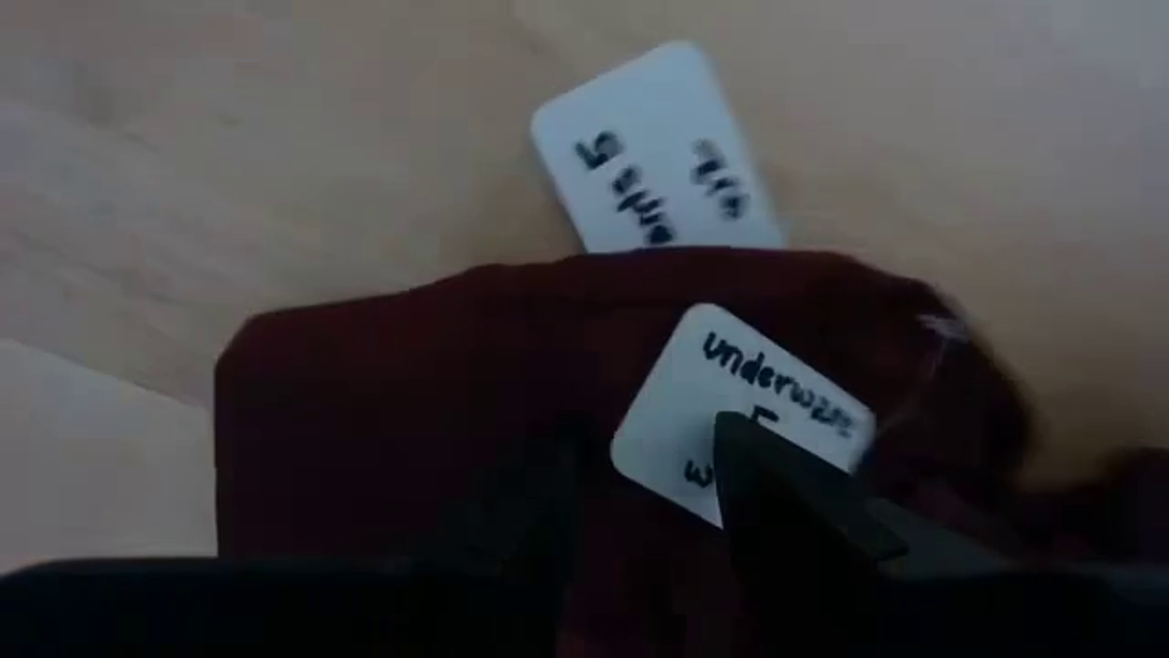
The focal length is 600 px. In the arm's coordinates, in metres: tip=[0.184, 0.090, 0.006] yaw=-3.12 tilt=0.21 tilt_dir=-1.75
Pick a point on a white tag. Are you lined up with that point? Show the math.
White tag: at (640, 137)
Going straight down, the gripper lands at: (645, 428)
Gap right in the image ≈ -0.001 m
Gap up in the image ≈ 0.055 m
Image right, in the arm's axes = (cos(yaw), sin(yaw)) = (cos(-3.12), sin(-3.12)) = (-1.000, -0.022)
Image up, in the arm's axes = (-sin(yaw), cos(yaw)) = (0.022, -1.000)
Move = gap right · image right + gap up · image up = -0.001 · (-1.000, -0.022) + 0.055 · (0.022, -1.000) = (0.002, -0.055) m
Goal = tip + move = (0.184, 0.090) + (0.002, -0.055) = (0.186, 0.035) m
Length of the move = √(0.002² + (-0.055)²) = 0.055 m
Lined up (within 0.02 m)? 0.055 ≥ 0.02, so no
